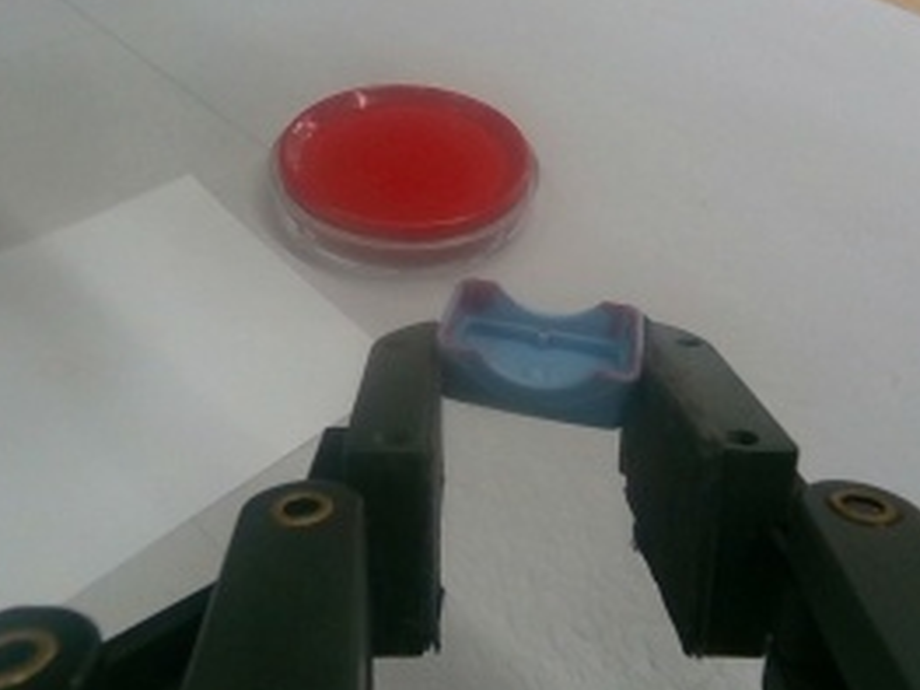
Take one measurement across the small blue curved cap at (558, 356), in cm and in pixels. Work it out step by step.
True size ≈ 2.2 cm
Edges: (438, 335), (637, 371)
Size in the image = sqrt((637 - 438)^2 + (371 - 335)^2) = 202 px
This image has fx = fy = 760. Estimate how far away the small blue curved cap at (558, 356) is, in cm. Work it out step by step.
Depth = focal length * true size / size in the image = 760 * 2.2 / 202 = 8.3 cm
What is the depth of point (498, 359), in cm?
8.1
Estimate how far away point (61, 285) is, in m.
0.200
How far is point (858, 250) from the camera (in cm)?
23.5
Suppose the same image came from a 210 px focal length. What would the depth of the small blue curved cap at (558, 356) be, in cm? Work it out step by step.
Depth = focal length * true size / size in the image = 210 * 2.2 / 202 = 2.3 cm
